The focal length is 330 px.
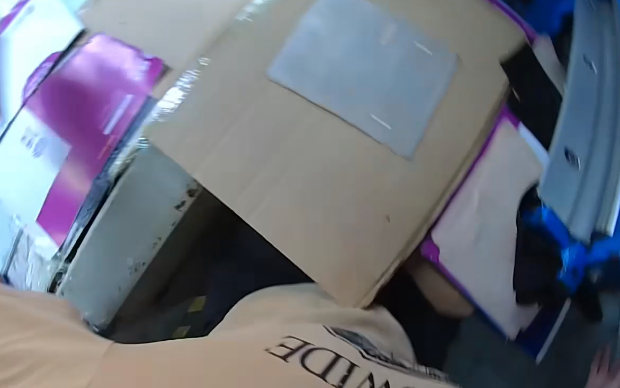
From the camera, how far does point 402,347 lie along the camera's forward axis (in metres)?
0.327

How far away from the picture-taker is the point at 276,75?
0.411m

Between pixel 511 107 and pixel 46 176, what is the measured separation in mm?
755

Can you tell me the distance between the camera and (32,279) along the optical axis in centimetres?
40.1

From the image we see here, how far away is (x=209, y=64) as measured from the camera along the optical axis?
1.358ft

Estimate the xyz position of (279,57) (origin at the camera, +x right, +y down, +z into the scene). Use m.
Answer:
(-0.034, -0.183, 0.413)

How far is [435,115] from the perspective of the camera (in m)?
0.410

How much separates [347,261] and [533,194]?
23.3 centimetres

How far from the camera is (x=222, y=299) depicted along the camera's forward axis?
60.0 centimetres

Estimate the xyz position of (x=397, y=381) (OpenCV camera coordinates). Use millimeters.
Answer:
(63, 117, 181)

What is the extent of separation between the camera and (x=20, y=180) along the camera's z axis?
0.416 meters

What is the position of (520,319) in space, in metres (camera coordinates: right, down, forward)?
(0.325, 0.170, 0.386)

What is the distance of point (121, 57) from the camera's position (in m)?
0.433

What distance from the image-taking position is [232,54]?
41.3 centimetres
